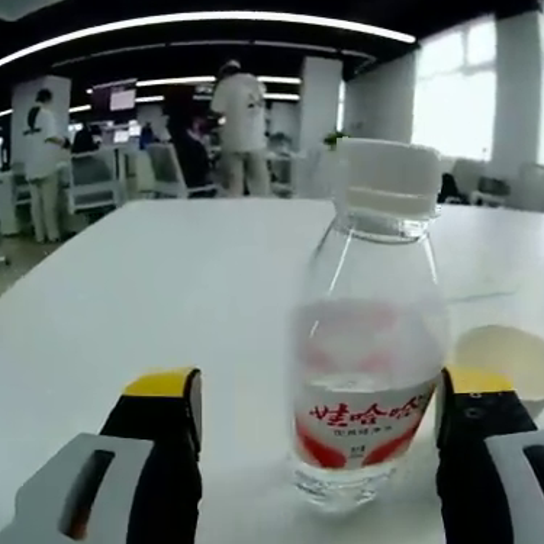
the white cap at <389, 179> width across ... 18 millimeters
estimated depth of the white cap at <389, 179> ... 74 millimeters
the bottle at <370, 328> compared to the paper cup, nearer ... the bottle
